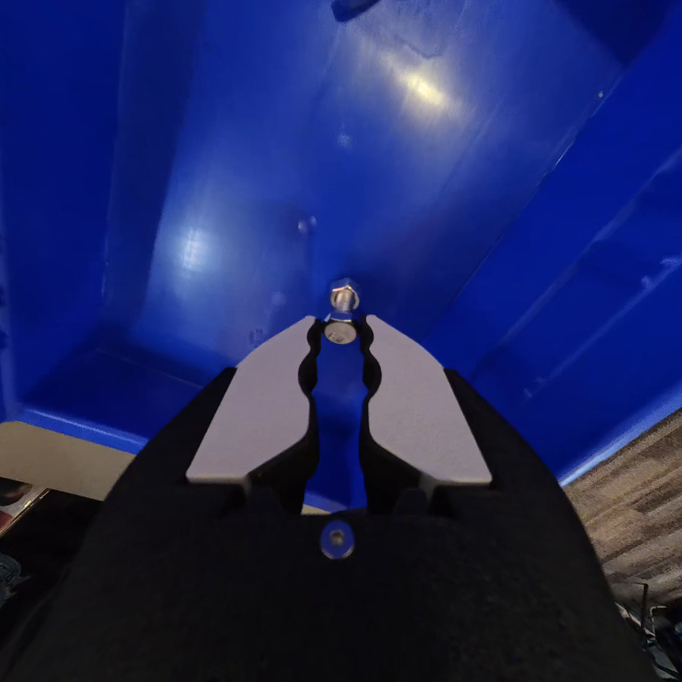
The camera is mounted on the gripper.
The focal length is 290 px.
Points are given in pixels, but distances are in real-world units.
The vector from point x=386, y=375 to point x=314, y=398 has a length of 12.3cm.
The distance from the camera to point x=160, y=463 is 6.5cm.
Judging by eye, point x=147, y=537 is 5.2cm from the camera.
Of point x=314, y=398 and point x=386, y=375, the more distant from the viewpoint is point x=314, y=398.
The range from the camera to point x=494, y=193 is 13.8cm.
